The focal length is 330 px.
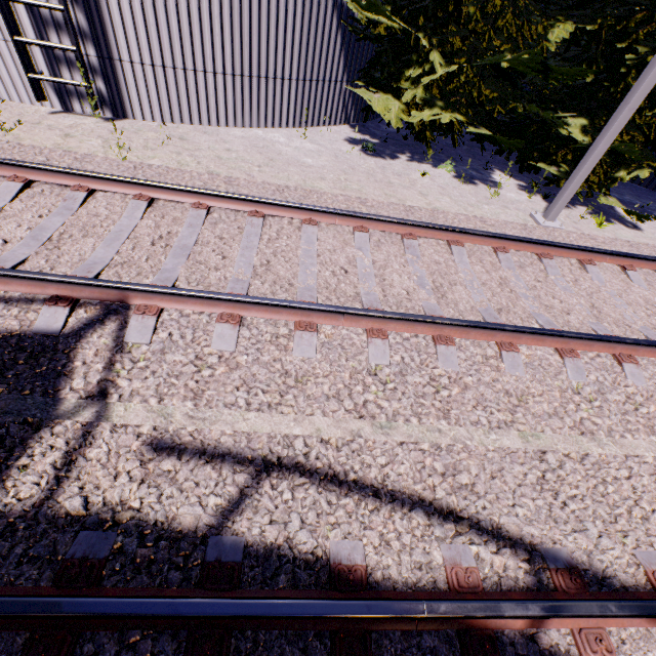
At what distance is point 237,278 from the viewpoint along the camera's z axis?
3.84 metres

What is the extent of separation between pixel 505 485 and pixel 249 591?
2129mm

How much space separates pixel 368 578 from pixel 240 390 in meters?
1.72

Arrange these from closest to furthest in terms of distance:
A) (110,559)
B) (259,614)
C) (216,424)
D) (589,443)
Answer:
(259,614), (110,559), (216,424), (589,443)

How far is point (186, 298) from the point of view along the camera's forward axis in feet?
10.8

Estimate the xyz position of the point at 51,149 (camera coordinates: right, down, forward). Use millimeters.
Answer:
(-4546, -2944, 5398)

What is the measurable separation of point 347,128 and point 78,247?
7540mm

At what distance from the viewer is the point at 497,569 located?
2250mm

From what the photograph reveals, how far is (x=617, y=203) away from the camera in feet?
24.5

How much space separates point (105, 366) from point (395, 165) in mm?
7128

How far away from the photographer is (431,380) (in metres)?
3.37

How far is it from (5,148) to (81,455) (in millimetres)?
5606

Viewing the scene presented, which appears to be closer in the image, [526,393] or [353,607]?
[353,607]

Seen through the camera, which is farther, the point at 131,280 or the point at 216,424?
the point at 131,280

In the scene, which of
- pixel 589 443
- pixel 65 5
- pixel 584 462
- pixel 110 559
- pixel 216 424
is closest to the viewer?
pixel 110 559

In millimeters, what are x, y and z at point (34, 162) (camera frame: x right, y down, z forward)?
(-4274, -2409, 4773)

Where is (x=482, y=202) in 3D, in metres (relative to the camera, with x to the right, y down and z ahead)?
(3.27, -2.66, 6.95)

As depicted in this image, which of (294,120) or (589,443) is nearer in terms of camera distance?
(589,443)

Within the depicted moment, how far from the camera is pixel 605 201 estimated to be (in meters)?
7.32

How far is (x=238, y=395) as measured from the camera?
294cm

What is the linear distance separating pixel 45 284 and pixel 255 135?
586 cm

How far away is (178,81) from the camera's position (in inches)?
259

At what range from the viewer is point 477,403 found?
3311 millimetres
